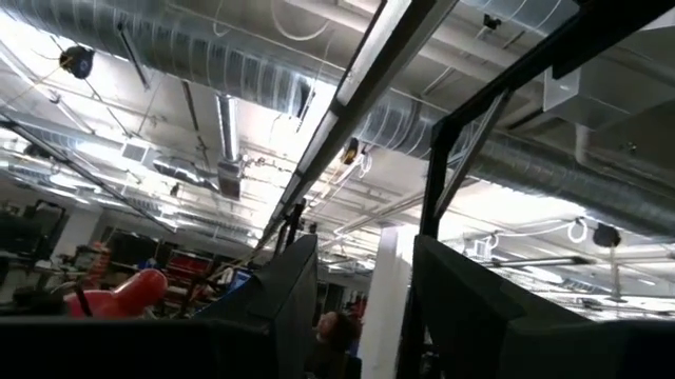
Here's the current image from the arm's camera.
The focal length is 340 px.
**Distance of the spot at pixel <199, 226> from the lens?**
528 cm

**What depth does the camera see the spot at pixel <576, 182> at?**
263 cm

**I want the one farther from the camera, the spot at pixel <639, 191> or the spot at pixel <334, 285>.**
the spot at pixel <334, 285>

